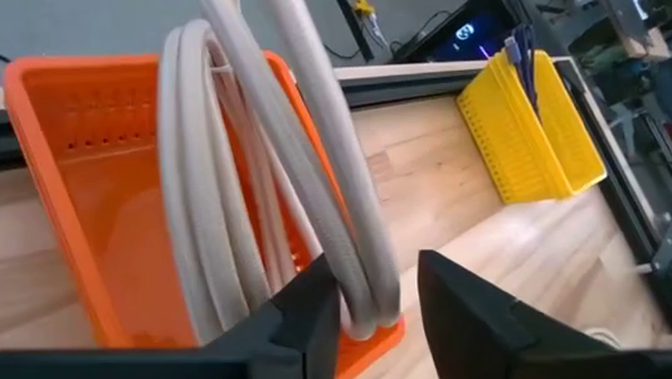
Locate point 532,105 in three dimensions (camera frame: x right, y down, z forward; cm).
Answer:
(19.4, -8.3, 39.7)

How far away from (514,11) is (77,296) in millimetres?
1258

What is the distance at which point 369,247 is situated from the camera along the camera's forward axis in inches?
3.50

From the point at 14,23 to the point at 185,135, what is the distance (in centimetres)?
124.4

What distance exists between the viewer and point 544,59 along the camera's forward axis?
17.50 inches

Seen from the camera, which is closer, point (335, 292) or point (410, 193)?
point (335, 292)

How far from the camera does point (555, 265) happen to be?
1.443ft

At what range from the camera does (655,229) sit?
24.48 inches

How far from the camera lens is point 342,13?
185.3 cm

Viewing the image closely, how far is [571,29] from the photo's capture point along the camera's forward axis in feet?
8.324

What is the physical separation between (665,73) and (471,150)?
12.742 ft

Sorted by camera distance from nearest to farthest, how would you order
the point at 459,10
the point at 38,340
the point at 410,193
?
the point at 38,340 → the point at 410,193 → the point at 459,10

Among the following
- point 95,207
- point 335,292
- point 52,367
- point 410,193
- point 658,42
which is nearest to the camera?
point 52,367

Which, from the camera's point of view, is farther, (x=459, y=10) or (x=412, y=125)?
(x=459, y=10)

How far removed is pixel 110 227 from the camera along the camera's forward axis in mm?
190

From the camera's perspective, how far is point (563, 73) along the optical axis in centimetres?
62.1

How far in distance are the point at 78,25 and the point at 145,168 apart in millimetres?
1149

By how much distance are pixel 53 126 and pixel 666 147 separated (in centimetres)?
447.9

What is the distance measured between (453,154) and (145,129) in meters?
0.287

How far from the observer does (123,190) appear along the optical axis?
0.650 feet

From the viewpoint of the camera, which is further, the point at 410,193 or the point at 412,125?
the point at 412,125

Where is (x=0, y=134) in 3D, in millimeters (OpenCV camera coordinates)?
(-144, -24, 178)

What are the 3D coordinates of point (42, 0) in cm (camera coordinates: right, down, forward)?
(-75.6, -48.5, 106.8)
